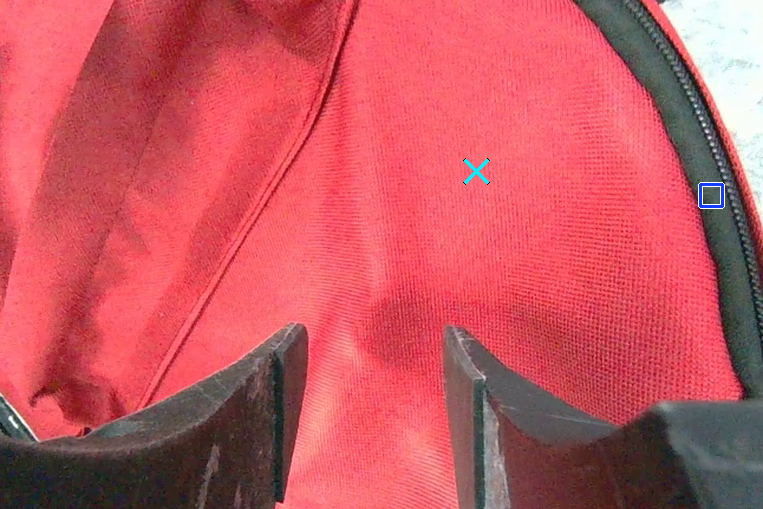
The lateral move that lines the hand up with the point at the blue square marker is 8.0 cm right.
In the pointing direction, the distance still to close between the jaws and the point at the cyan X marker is 4.2 cm.
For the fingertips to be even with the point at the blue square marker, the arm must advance 1.0 cm.
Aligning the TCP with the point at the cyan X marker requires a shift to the right.
